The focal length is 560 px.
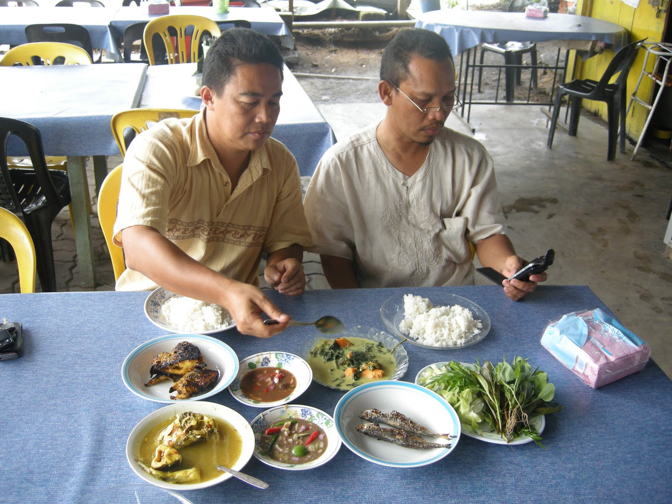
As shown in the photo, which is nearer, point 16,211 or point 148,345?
point 148,345

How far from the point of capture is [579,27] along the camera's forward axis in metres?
5.62

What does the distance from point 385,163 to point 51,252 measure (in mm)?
1893

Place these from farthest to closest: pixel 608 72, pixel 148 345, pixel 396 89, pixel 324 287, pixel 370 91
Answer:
pixel 370 91 > pixel 608 72 > pixel 324 287 > pixel 396 89 > pixel 148 345

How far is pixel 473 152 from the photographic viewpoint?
207 cm

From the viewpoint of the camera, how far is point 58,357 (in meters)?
1.39

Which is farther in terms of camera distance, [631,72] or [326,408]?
[631,72]

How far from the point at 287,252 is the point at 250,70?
65 centimetres

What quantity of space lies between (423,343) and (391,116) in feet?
2.92

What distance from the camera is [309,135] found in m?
3.03

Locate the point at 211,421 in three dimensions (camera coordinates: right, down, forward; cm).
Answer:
(-26, 35, 117)

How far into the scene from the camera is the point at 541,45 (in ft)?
26.6

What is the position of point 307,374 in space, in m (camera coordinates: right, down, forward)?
(-0.07, 0.29, 1.34)

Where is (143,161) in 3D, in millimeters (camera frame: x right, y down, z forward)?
(-571, -268, 1656)

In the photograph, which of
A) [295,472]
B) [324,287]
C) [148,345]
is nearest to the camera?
[295,472]

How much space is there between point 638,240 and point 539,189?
105cm

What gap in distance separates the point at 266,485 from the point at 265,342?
502 mm

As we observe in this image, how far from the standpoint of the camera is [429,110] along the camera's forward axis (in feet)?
6.18

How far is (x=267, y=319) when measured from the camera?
1.47 metres

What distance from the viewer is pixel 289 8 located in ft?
28.6

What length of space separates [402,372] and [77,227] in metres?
2.55

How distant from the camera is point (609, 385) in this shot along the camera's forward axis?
1366 millimetres

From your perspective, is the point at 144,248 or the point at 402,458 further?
the point at 144,248
